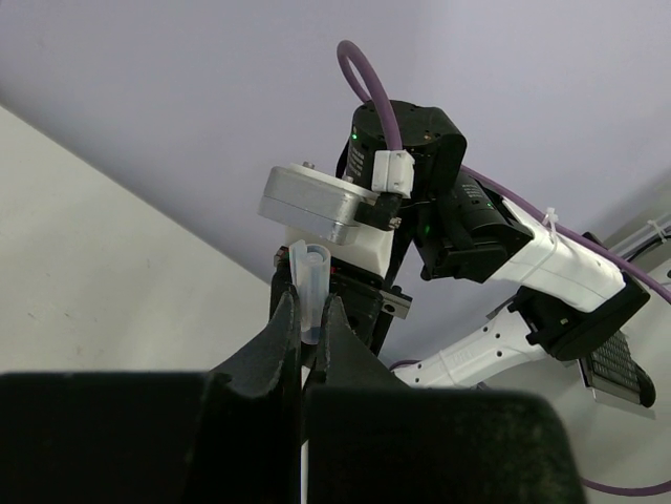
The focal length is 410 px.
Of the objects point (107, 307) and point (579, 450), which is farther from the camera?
point (579, 450)

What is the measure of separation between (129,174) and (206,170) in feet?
0.46

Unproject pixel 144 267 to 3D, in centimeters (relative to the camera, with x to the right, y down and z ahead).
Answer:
(-28.1, 1.8, 60.4)

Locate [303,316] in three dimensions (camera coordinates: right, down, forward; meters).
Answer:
(-0.009, 0.018, 0.118)

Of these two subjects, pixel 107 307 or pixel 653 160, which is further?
pixel 653 160

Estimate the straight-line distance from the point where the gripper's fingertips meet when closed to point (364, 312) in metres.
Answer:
0.06

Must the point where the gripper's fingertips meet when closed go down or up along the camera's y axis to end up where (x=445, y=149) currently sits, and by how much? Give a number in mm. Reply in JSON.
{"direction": "up", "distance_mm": 83}

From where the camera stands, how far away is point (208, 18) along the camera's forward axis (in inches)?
23.19

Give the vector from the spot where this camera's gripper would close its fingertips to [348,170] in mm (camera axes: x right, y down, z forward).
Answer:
(15, -71, 111)

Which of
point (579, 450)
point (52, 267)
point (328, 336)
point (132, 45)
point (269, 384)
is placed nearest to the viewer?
point (269, 384)

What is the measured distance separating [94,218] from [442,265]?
530mm

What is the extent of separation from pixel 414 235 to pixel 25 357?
16.29 inches

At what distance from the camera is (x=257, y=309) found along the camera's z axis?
0.72 metres

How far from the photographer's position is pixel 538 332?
470mm

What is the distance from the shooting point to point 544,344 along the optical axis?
0.47 m

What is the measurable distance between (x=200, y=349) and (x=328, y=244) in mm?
429

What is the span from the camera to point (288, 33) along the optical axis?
59.7cm

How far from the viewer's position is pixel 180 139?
27.02 inches

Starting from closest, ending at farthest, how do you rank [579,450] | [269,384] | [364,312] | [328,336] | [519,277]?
1. [269,384]
2. [328,336]
3. [364,312]
4. [519,277]
5. [579,450]

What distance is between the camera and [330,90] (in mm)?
639

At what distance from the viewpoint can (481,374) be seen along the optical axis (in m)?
0.51

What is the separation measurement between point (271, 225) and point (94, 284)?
0.32 m

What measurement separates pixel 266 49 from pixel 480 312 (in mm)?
649

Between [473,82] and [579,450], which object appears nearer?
[473,82]

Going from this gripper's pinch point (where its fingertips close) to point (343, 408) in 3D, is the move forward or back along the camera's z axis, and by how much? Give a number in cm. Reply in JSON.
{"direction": "back", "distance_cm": 11.6}

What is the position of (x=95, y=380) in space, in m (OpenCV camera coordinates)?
(-0.020, 0.011, 0.035)

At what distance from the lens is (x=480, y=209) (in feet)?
1.00
